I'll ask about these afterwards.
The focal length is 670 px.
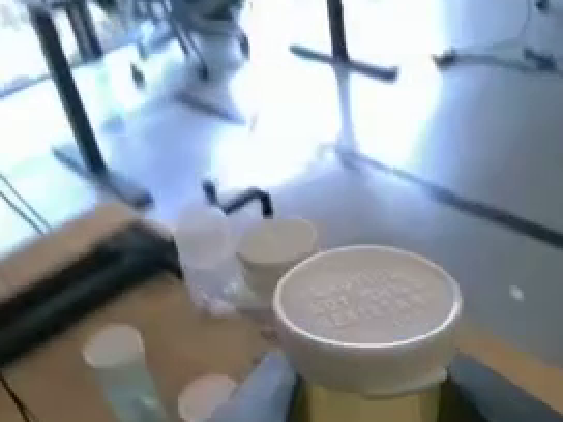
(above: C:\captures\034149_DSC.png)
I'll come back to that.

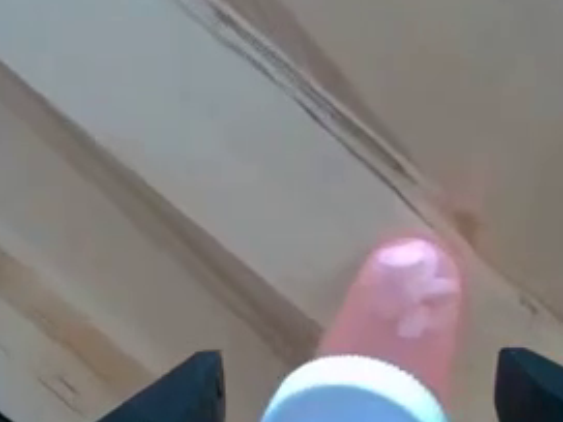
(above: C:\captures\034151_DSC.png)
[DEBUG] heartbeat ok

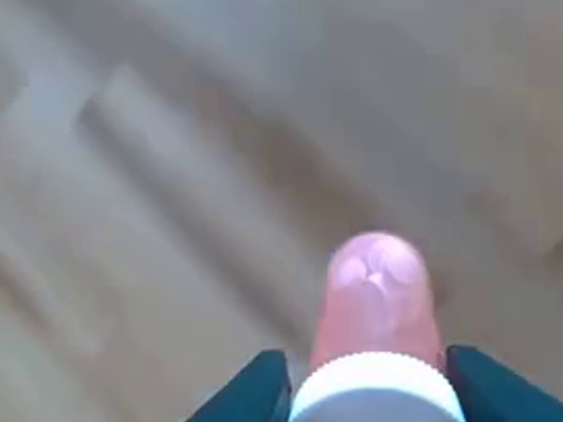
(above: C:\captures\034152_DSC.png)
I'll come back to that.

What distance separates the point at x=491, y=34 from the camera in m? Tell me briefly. The depth is 0.35 meters.
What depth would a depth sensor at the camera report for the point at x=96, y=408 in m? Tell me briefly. Depth: 0.37 meters.
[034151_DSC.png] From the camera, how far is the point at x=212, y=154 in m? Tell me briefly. Depth: 0.15 meters.
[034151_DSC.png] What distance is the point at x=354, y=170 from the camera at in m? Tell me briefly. Depth: 0.14 meters.
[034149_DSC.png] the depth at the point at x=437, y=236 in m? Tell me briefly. Its depth is about 2.02 meters.
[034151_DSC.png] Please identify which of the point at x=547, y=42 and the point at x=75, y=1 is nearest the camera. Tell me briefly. The closer one is the point at x=547, y=42.
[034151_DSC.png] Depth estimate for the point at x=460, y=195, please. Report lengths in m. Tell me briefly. Depth: 0.14 meters.
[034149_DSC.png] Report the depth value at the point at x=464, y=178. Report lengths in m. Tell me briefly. 2.27 meters or so.
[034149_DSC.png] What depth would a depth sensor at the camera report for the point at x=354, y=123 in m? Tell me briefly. The depth is 2.72 meters.
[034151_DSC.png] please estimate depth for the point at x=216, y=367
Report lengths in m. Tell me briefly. 0.10 meters.
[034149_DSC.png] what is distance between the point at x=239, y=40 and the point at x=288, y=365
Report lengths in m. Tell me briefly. My estimate is 3.66 meters.
